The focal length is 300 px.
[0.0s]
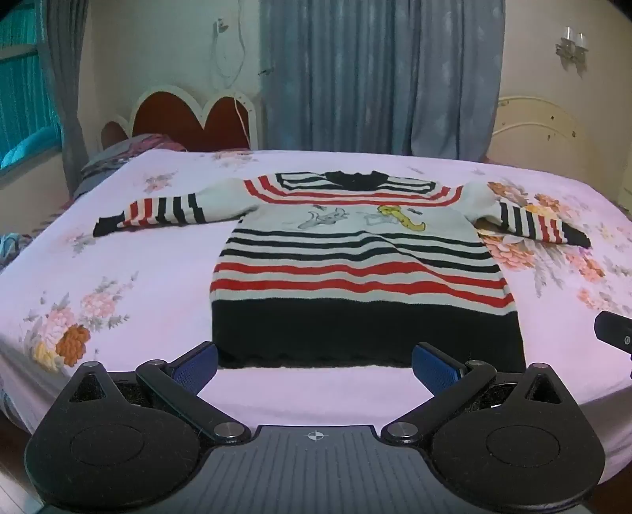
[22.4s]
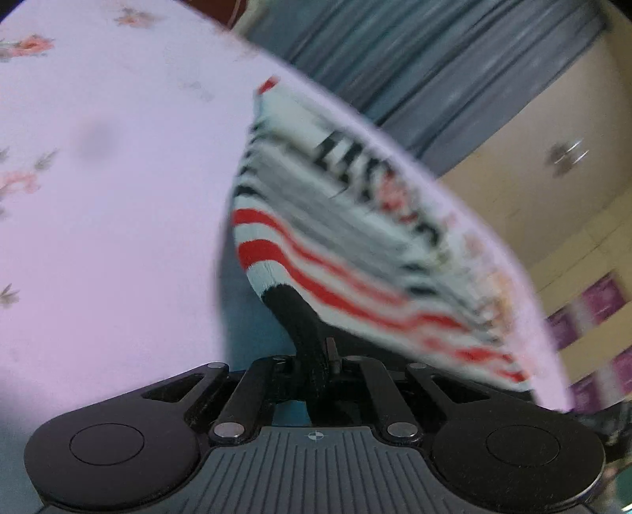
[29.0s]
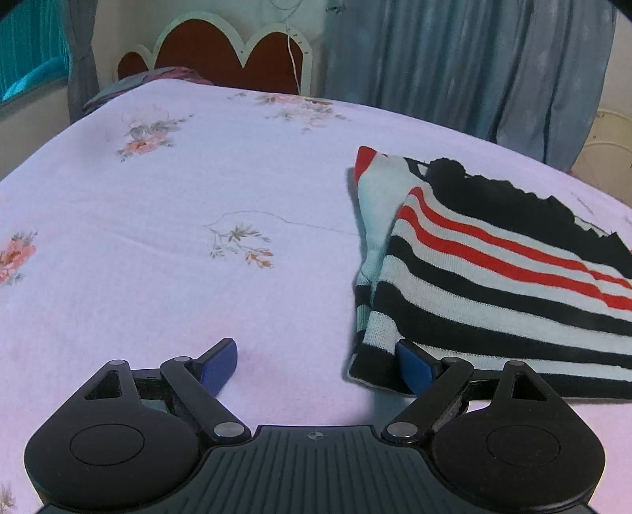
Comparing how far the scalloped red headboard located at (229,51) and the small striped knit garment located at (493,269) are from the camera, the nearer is the small striped knit garment.
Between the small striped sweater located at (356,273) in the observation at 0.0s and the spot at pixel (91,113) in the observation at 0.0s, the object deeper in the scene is the spot at pixel (91,113) in the observation at 0.0s.
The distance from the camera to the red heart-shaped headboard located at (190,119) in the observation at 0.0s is 181.8 cm.
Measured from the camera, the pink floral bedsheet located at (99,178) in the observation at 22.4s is 12.9 cm away.
